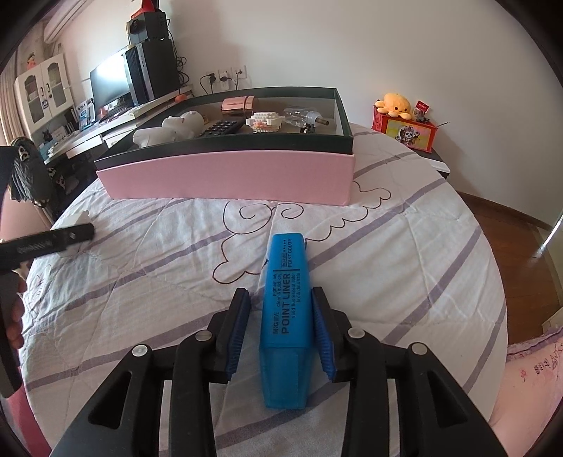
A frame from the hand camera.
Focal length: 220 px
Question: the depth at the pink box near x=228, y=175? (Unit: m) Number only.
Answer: 0.166

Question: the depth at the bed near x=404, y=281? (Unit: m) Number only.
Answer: 0.115

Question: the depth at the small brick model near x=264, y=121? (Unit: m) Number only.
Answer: 0.251

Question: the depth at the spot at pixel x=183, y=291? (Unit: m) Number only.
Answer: 0.125

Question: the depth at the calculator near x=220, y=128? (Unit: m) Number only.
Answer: 0.257

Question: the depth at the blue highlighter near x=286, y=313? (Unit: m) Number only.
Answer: 0.098

